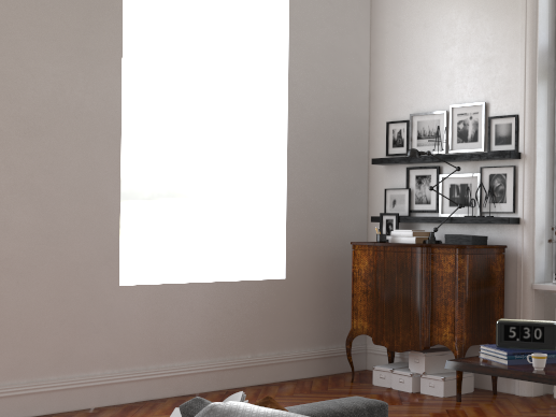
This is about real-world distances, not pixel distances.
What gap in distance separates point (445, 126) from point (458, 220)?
865mm

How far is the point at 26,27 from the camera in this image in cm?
665

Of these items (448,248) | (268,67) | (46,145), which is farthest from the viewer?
(268,67)

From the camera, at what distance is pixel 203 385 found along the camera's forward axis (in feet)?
24.9

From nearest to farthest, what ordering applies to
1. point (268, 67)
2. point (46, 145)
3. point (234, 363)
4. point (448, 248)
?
point (46, 145)
point (448, 248)
point (234, 363)
point (268, 67)

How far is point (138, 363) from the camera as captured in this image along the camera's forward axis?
7226 mm

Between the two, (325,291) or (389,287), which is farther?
(325,291)

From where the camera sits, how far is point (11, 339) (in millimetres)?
6570

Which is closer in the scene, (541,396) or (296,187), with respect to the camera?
(541,396)

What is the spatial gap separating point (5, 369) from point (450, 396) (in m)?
3.36

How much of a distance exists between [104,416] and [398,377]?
8.01 feet

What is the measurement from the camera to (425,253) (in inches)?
293

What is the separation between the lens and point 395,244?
25.1ft

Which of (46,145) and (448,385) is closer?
(46,145)

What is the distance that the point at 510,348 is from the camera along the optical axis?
13.9 ft

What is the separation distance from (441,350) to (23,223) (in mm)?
3419

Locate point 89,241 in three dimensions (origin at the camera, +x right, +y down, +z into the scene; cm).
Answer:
(-135, 24, 696)

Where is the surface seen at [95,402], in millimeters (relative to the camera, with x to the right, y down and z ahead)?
(-1319, 1407, 6968)

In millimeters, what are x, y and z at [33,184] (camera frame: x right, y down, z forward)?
(-1676, -165, 6682)

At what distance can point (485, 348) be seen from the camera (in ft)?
14.1

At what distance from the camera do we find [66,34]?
6.84m

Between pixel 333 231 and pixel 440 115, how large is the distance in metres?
1.41

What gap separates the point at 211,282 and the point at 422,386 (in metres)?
1.89
